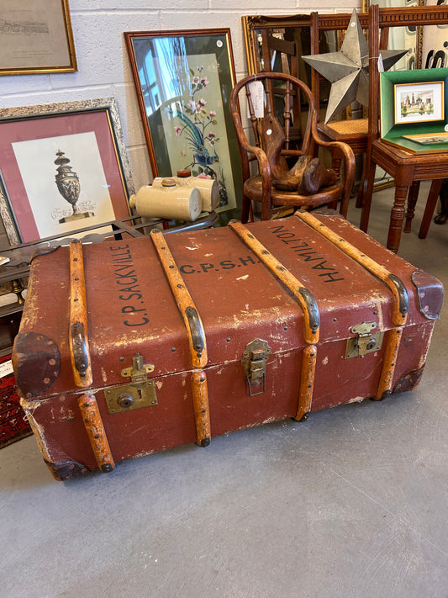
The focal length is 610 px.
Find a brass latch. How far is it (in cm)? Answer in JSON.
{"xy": [133, 388], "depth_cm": 114.2}
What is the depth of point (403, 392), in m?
1.413
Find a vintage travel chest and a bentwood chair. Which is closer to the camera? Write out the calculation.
Vintage travel chest: at (211, 333), depth ≈ 113.6 cm
Bentwood chair: at (280, 151), depth ≈ 200.7 cm
Comparison: 113.6 < 200.7
Closer: vintage travel chest
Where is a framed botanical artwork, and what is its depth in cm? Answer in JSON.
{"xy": [188, 104], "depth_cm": 204.4}
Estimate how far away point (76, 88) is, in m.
1.847
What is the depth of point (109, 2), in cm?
181.8
